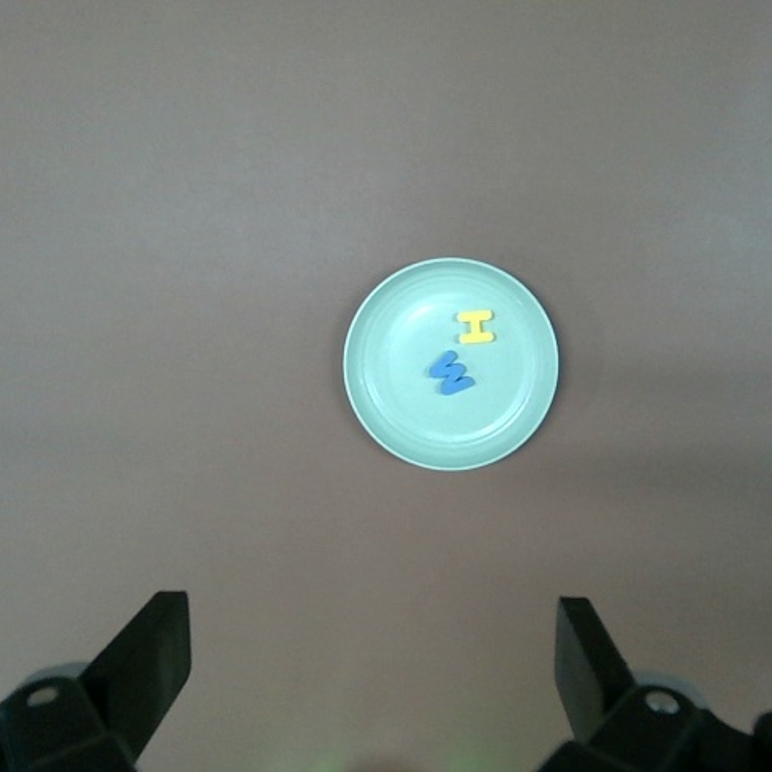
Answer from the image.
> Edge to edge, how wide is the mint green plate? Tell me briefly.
The mint green plate: about 20.2 centimetres.
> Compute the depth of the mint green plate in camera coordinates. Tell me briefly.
60.9 centimetres from the camera.
